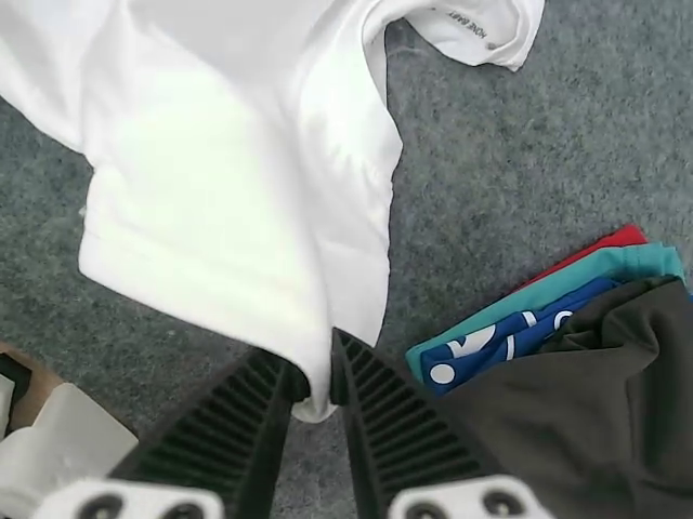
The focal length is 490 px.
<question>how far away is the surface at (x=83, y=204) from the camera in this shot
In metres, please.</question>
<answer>0.204 metres</answer>
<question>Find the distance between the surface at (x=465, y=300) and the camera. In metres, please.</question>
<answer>0.281 metres</answer>
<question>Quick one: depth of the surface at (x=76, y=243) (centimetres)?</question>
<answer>20.4 centimetres</answer>
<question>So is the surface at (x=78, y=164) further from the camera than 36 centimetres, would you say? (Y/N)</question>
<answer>N</answer>
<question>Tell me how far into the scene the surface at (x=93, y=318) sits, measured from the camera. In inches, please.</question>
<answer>8.3 inches</answer>
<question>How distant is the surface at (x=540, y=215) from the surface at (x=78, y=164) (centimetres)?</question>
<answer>24.5 centimetres</answer>
